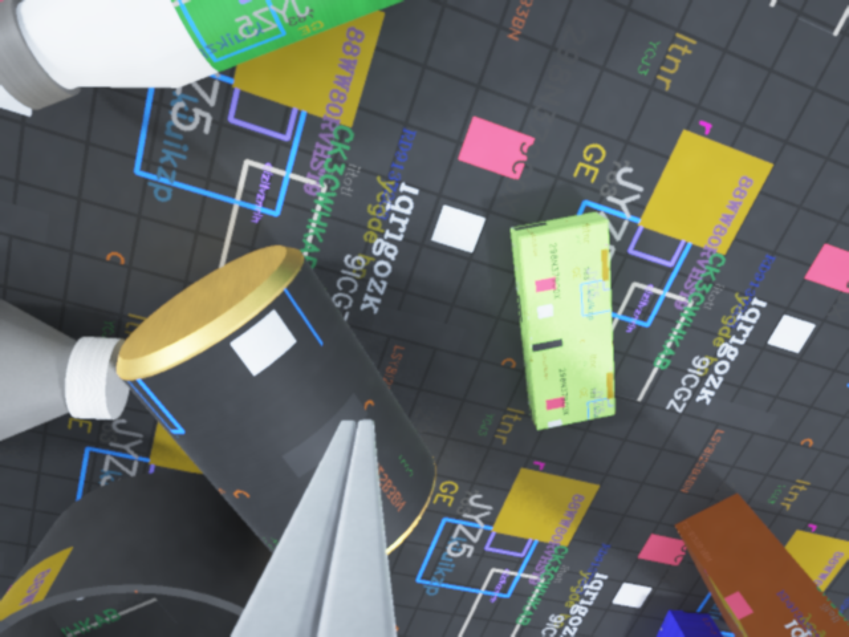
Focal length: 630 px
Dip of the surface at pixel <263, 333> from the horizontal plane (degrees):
33
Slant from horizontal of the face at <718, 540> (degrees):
90
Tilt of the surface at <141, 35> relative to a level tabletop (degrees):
21
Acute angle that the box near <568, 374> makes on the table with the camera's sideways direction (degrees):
81
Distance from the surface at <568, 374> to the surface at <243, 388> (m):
0.144
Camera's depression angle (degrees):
65
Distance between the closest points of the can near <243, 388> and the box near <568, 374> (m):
0.052
